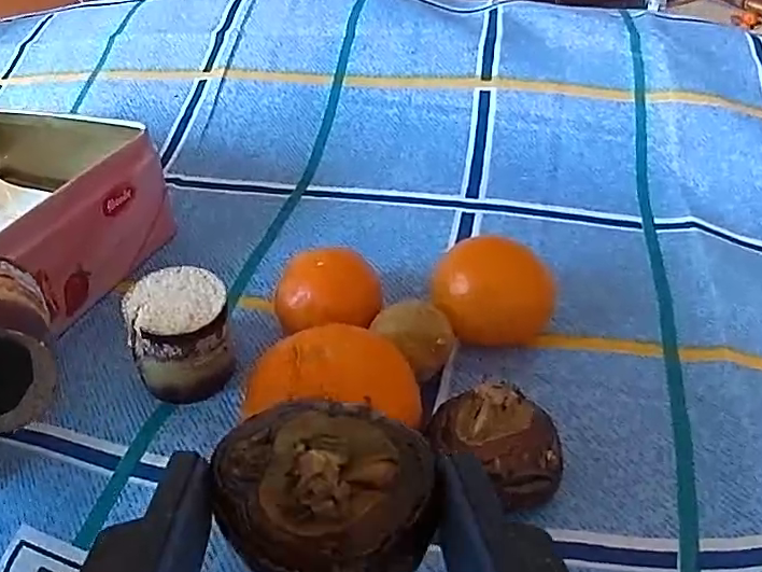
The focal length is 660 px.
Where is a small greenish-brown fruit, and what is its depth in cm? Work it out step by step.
Location: (415, 333)
Opposite edges: (394, 304), (445, 370)
Size in pixels = sqrt((445 - 394)**2 + (370 - 304)**2) = 83 px
True size ~ 2.5 cm
Distance from the camera = focal length * true size / size in pixels = 660 * 2.5 / 83 = 19.9 cm
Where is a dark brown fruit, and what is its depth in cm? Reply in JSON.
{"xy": [328, 488], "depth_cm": 10.5}
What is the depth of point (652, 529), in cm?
14.9
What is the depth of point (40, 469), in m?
0.182
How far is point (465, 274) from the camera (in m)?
0.200
